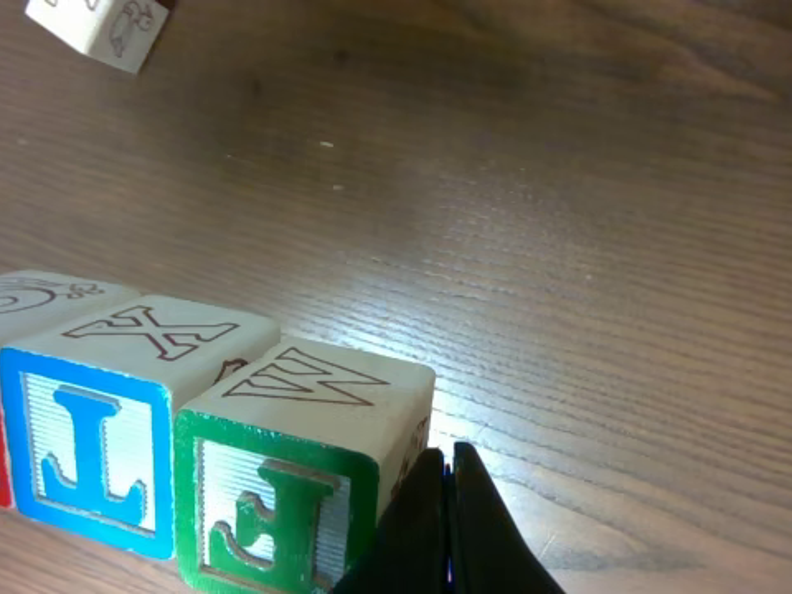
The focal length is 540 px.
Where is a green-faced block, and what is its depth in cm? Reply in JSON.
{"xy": [301, 438], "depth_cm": 8.2}
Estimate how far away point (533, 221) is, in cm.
20.8
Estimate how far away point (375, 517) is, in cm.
8.2
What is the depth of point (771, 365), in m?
0.201
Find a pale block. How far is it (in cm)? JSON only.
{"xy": [103, 377], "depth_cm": 8.9}
